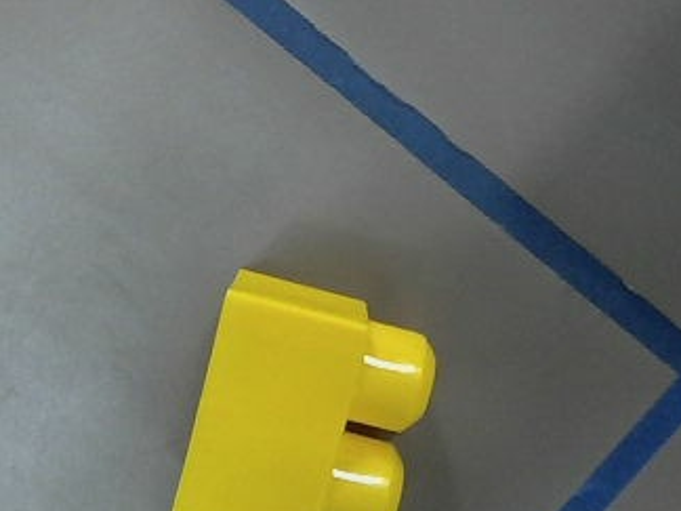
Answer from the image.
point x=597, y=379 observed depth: 0.28 meters.
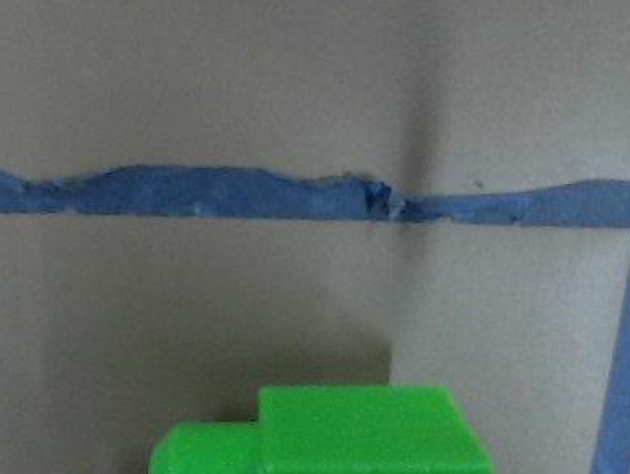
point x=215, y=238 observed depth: 0.15 meters.
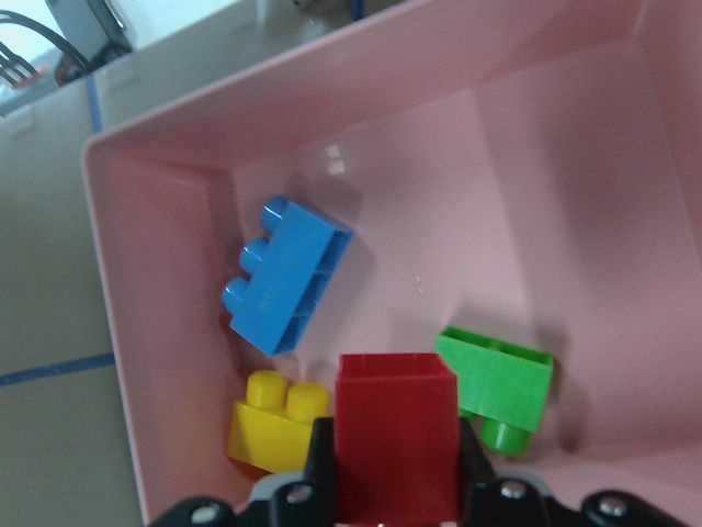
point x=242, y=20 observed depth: 0.39 meters.
